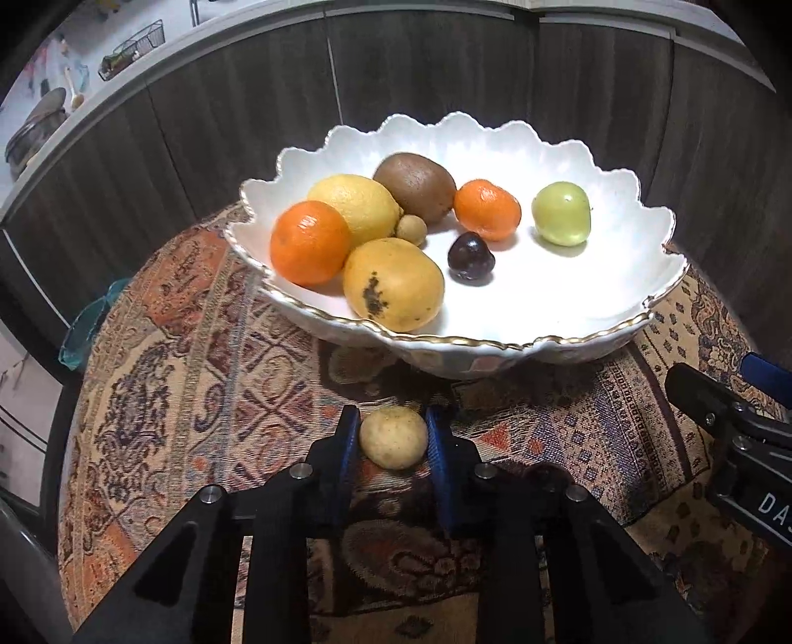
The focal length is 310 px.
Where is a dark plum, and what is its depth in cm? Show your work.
Position in the image: (471, 260)
Edge pixels: (457, 239), (481, 278)
Size in pixels = sqrt((481 - 457)^2 + (278 - 239)^2) = 46 px
Real size: about 2.7 cm
Depth = focal length * real size / size in pixels = 310 * 2.7 / 46 = 18.2 cm
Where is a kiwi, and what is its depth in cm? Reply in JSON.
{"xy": [421, 186], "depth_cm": 18.8}
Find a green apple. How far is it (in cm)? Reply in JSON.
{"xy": [562, 211], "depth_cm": 17.0}
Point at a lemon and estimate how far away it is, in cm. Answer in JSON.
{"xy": [364, 202], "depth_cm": 17.0}
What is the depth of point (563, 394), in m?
0.137
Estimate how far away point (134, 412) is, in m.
0.142
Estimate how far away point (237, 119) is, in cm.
45.9
